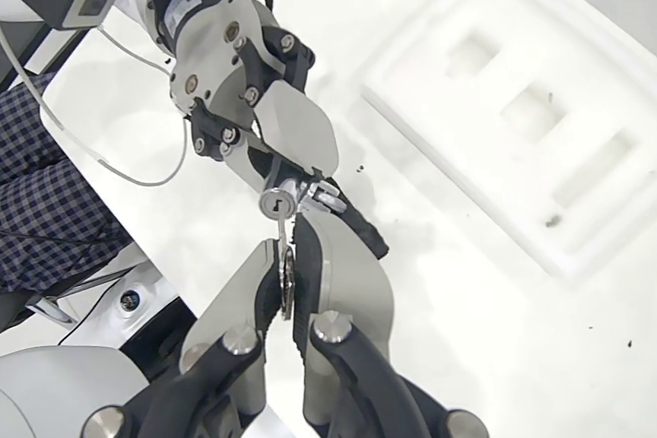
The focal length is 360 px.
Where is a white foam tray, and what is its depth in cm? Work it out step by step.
Location: (539, 132)
Endpoints: (429, 4), (648, 212)
Size in the image = √((648 - 429)² + (212 - 4)²) = 302 px
True size ≈ 31.4 cm
Distance from the camera = focal length · true size / size in the image = 360 · 31.4 / 302 = 37.4 cm
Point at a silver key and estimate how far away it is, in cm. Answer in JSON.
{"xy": [282, 258], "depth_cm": 11.8}
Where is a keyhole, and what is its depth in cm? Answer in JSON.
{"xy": [277, 204], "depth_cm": 17.0}
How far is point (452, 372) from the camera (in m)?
0.410
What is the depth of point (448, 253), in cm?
41.6
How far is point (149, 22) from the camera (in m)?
0.245
